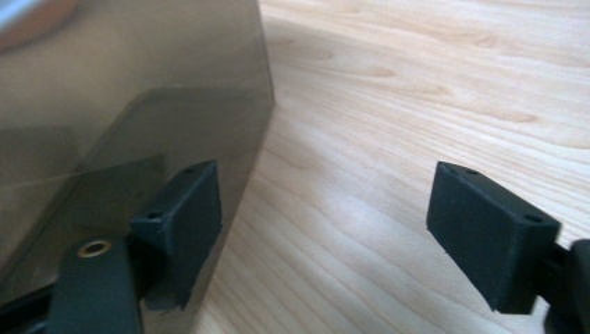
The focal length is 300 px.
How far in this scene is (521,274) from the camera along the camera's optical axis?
0.067 m

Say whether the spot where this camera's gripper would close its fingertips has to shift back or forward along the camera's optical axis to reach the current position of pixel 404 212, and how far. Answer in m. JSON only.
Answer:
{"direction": "forward", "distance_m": 0.031}

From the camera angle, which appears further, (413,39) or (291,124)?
(413,39)

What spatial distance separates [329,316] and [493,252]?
0.240 feet

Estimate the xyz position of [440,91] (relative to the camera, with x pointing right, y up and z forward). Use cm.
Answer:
(9.0, 4.7, 18.6)

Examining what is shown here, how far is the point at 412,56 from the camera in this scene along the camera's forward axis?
0.211 m

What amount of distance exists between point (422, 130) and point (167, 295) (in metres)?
0.152

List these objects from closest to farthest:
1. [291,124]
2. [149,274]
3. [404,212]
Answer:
[149,274], [404,212], [291,124]

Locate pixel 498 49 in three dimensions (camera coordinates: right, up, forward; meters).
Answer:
(0.136, 0.078, 0.199)

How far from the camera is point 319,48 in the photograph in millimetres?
237

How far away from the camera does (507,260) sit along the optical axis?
6.8 centimetres

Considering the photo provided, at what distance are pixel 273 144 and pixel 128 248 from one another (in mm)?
125

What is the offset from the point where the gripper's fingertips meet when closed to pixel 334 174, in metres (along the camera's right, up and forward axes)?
(0.013, 0.002, 0.051)

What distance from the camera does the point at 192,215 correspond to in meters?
0.078

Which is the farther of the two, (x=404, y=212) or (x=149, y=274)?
(x=404, y=212)

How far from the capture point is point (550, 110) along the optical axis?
0.535 feet

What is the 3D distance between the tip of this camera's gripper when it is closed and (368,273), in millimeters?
49

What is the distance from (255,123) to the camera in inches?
7.63

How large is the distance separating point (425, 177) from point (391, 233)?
1.40 inches

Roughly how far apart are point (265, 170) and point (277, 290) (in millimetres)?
67

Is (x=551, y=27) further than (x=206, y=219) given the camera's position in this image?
Yes

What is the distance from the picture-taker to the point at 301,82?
0.707 ft

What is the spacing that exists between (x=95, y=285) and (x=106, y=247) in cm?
1.2

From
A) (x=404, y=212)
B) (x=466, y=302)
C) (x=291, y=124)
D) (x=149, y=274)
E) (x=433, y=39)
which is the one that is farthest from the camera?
(x=433, y=39)

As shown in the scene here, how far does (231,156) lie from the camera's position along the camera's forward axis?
0.591 feet

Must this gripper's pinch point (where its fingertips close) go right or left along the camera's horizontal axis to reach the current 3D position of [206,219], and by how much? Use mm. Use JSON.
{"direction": "left", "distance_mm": 34}

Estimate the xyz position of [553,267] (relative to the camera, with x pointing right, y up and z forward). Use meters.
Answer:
(0.054, -0.021, 0.063)
